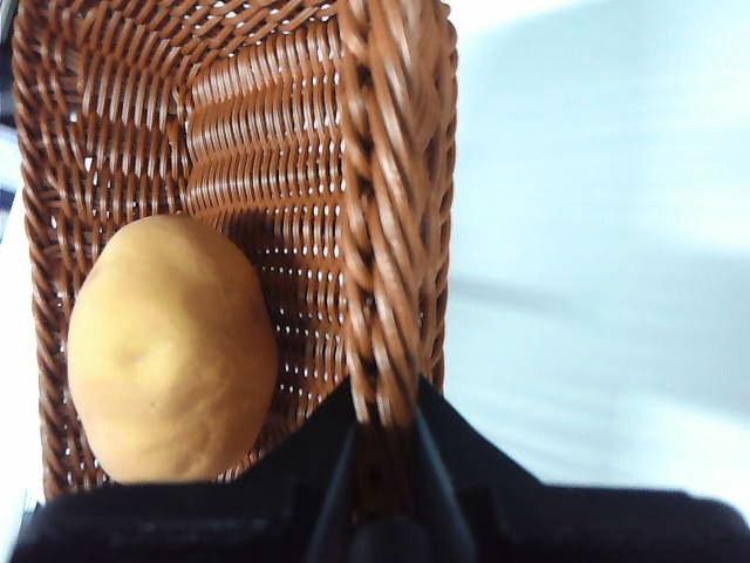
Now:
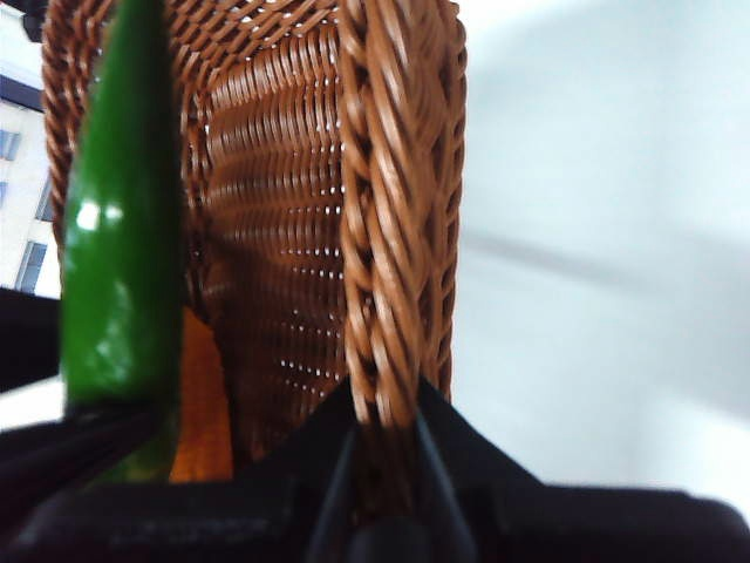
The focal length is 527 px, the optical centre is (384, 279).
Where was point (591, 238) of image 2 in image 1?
hidden
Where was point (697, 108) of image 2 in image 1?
[507, 168]
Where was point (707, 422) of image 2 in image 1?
[532, 407]
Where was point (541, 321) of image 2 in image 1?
hidden
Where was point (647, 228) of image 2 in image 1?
[481, 261]
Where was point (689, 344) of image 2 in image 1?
[515, 348]
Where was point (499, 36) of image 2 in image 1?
hidden
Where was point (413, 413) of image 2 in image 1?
on the gripper
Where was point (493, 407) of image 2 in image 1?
hidden
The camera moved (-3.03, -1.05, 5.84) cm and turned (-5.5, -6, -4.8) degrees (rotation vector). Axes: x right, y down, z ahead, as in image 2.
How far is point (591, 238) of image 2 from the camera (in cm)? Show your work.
Match in image 1: hidden, so can't triangulate
Depth by eye ~ 26.5 cm
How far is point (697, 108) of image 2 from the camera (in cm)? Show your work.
Match in image 1: (507, 168)
Lens distortion: small
Without the rotation = (507, 168) rotated by (5.5, 6, 4.8) degrees = (582, 123)
Parallax in x = 582 - 697 = -115 px
Pixels from centre = 582 - 384 = 198 px
Depth = (focal length * move right - pixels from centre * move ahead) / parallax = (527 * (-3.03) - 198 * 5.84) / (-115) = (-1596.81 - 1156.32) / (-115) = -2753.13 / (-115) = 23.9 cm
